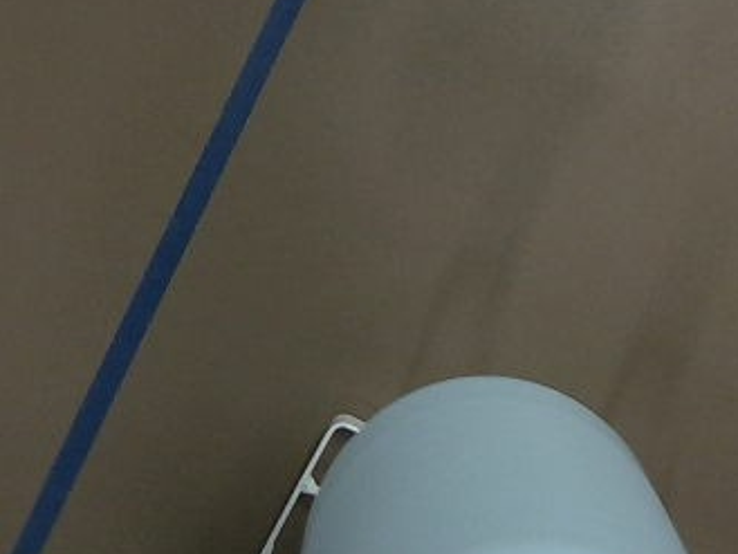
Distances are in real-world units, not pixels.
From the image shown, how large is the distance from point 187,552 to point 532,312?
0.155 m

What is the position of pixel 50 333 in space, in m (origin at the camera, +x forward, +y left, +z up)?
(0.394, 0.117, -0.020)

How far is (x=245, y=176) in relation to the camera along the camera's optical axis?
0.388 m

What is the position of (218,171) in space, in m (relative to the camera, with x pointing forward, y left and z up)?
(0.388, 0.056, 0.039)

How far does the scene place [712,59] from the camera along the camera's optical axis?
0.379 metres

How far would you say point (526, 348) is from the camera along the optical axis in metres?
0.390

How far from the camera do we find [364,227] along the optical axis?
38.8cm

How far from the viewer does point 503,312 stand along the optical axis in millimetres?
389

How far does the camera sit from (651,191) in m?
0.384

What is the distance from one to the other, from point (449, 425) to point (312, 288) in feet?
0.688

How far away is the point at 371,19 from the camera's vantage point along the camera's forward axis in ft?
1.252

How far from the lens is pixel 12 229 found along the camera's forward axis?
39.1 cm

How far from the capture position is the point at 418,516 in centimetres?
16.3

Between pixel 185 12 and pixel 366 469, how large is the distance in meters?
0.246

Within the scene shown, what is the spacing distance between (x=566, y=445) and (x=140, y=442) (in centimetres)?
24.9

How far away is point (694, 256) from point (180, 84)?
0.203 meters

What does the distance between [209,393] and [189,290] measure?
0.128 feet

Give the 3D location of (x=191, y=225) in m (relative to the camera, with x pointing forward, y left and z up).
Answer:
(0.390, 0.066, 0.019)
